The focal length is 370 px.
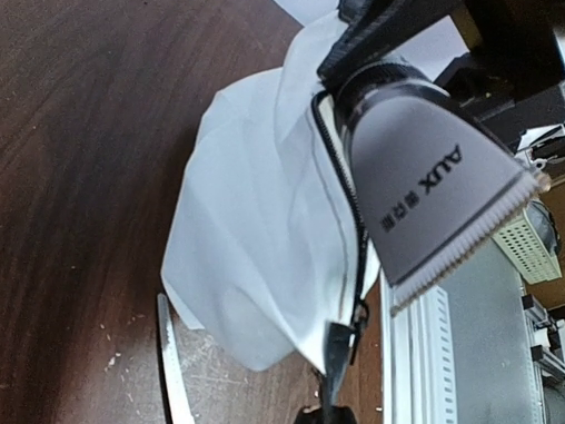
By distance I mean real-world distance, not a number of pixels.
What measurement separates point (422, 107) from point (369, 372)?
23.2cm

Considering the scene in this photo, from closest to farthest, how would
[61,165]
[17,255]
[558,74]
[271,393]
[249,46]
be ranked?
[558,74] → [17,255] → [61,165] → [271,393] → [249,46]

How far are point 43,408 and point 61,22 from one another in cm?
22.3

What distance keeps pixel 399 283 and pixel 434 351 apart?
0.306 meters

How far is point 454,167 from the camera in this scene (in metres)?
0.074

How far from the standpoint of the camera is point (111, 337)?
156 millimetres

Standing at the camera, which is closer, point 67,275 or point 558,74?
point 558,74

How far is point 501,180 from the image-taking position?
0.064 metres

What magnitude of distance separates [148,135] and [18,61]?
9.5 centimetres

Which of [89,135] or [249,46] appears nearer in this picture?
[89,135]

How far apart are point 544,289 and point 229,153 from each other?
2.932 meters

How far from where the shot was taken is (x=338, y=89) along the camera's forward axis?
4.81 inches

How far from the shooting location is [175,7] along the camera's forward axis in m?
0.283

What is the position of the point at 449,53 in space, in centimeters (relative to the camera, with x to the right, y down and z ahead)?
(25.0, -24.6, 50.0)

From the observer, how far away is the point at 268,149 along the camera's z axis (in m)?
0.145

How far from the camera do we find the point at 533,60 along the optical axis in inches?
4.69

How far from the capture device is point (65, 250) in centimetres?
15.7

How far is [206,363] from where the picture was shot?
182 millimetres

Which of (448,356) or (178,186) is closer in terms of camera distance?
(178,186)

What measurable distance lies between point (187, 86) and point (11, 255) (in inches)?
6.66

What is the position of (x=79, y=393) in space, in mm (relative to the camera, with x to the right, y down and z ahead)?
(-90, 76, 134)

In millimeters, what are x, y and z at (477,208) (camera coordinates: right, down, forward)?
(38, -1, 67)

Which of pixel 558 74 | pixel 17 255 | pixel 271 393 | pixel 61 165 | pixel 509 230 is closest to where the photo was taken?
pixel 558 74
